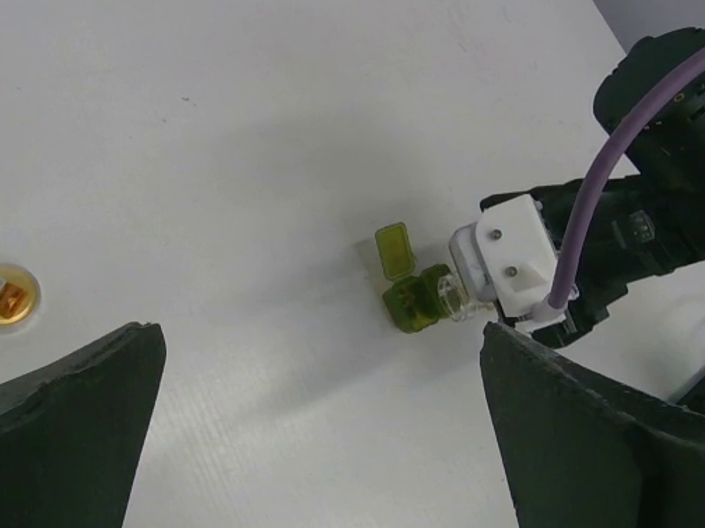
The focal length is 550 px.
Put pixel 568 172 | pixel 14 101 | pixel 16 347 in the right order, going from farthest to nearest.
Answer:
pixel 568 172 → pixel 14 101 → pixel 16 347

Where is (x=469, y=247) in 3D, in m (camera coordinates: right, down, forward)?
(0.060, -0.008, 0.287)

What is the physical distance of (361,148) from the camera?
0.48 meters

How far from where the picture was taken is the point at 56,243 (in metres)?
0.34

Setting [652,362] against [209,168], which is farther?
[652,362]

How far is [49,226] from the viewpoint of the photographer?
0.34 m

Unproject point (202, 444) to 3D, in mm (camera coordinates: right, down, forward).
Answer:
(-94, 113, 336)

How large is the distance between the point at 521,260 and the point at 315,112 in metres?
0.26

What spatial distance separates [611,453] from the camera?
82mm

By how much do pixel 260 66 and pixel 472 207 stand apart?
0.744 feet

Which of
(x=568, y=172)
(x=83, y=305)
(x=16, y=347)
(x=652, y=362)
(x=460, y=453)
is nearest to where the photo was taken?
(x=16, y=347)

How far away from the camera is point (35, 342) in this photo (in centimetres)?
31.1

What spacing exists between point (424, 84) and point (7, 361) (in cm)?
42.9

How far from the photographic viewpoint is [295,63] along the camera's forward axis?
477 millimetres

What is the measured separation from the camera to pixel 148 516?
0.31m

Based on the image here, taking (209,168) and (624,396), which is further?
(209,168)

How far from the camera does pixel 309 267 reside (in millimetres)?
414

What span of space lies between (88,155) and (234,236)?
0.11 m

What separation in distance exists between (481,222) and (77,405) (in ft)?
0.74

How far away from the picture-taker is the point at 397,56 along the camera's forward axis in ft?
1.77

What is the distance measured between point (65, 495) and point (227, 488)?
0.26 m

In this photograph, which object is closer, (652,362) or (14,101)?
(14,101)

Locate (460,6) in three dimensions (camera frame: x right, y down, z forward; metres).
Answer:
(0.120, -0.286, 0.614)
